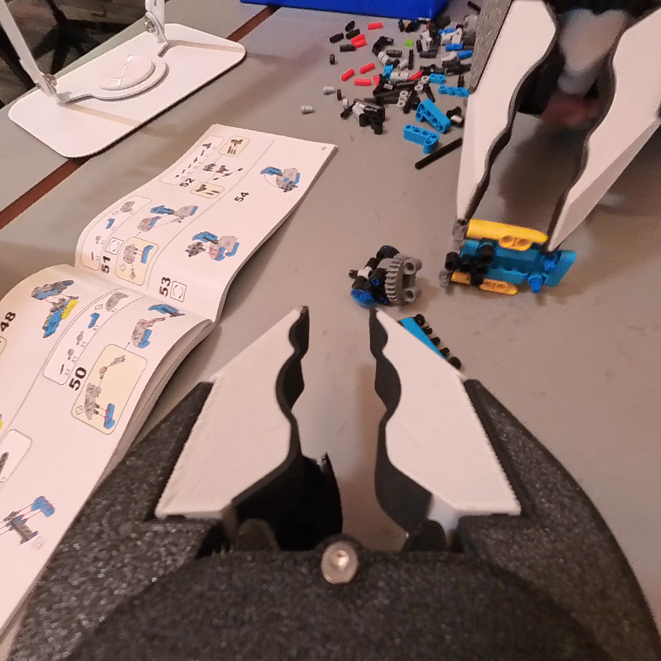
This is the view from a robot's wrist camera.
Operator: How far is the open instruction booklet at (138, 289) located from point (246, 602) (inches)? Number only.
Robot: 9.2
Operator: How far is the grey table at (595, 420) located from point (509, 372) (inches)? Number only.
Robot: 1.7
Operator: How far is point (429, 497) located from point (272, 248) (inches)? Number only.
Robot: 8.2
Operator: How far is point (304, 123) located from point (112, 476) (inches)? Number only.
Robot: 12.9
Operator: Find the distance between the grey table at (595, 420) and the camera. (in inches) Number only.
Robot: 6.2
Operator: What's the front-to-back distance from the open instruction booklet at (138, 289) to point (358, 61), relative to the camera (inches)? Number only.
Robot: 4.7
